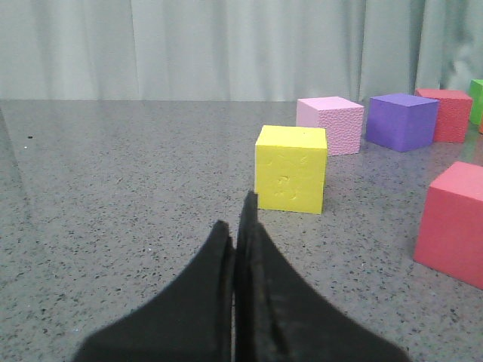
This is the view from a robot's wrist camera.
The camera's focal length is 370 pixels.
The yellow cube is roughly 60 millimetres across.
